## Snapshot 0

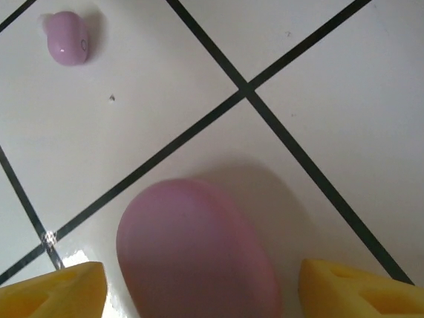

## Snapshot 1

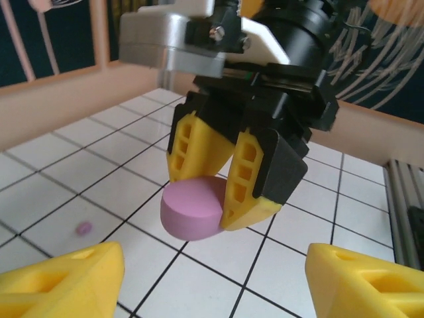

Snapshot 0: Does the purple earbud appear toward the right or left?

Left.

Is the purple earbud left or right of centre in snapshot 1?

Left.

